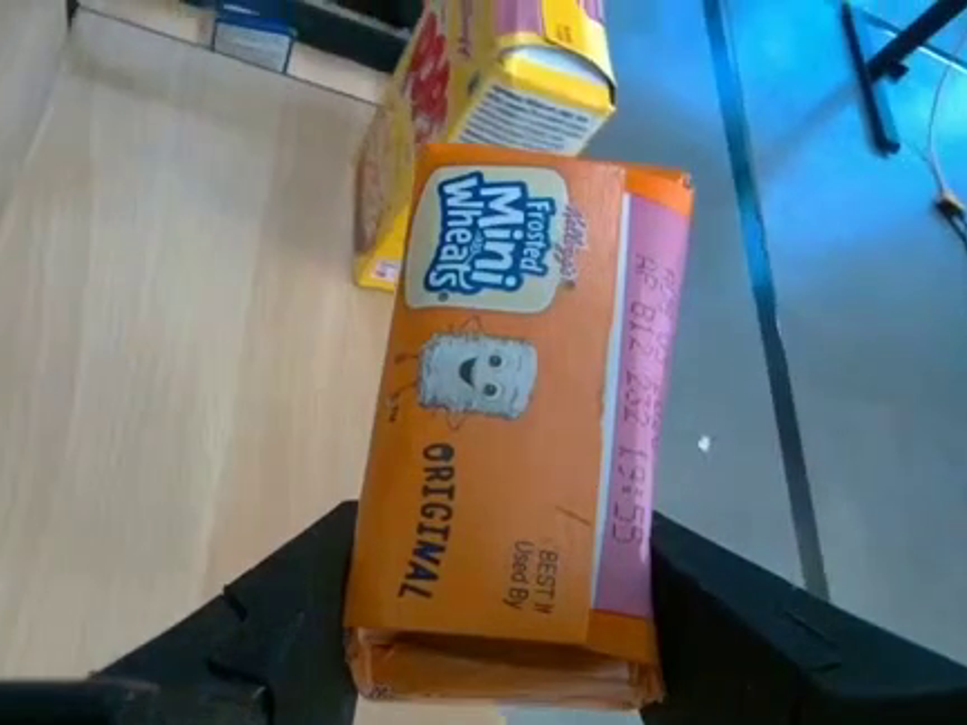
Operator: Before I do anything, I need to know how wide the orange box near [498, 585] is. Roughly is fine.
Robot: 34 millimetres.
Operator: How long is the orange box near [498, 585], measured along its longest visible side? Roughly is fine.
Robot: 70 millimetres.
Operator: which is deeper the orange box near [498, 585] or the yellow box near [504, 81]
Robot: The yellow box.
